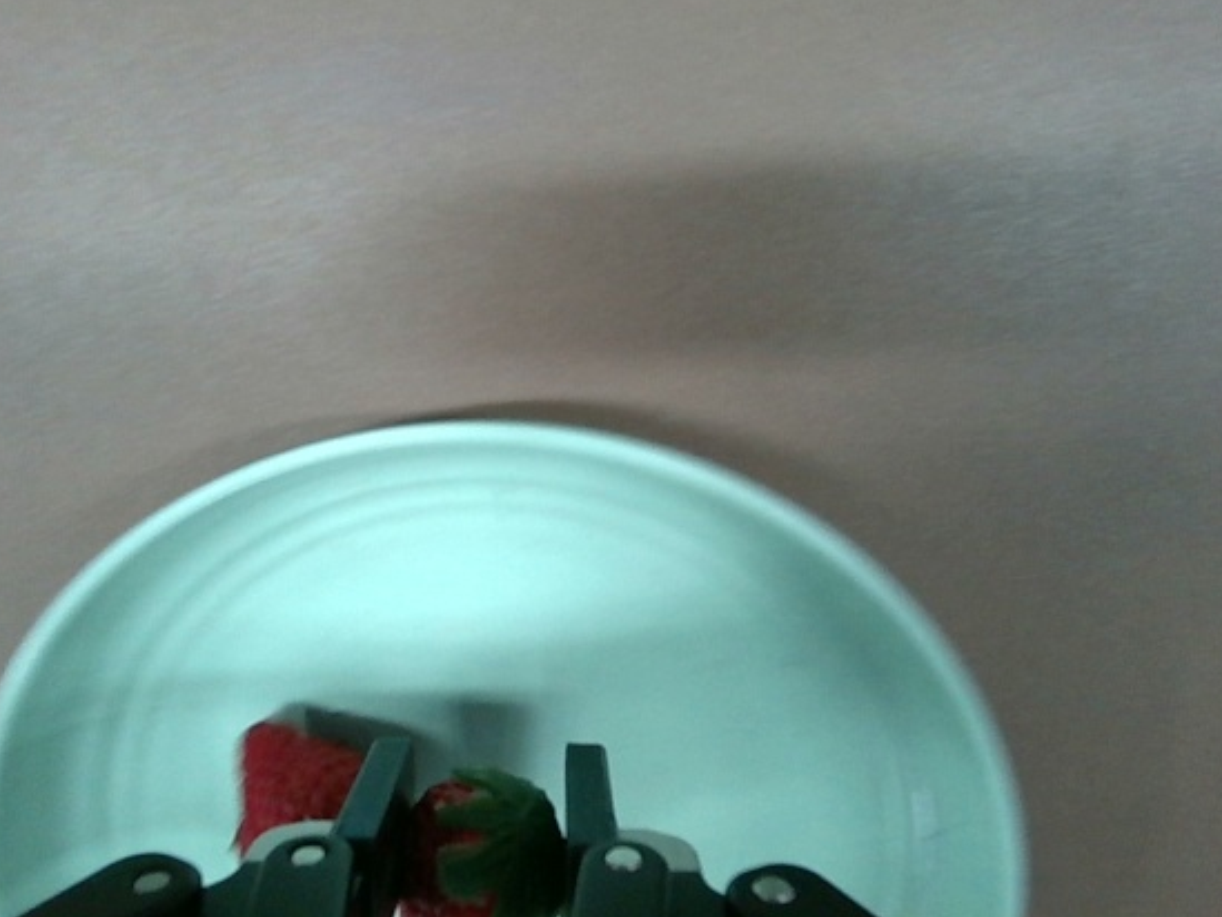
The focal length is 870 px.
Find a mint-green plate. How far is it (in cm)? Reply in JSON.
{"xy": [517, 590], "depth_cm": 16.5}
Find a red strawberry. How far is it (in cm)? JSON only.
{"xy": [481, 900], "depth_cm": 13.0}
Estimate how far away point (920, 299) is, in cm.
15.4
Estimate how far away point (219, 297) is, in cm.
15.8
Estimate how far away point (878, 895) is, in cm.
17.6
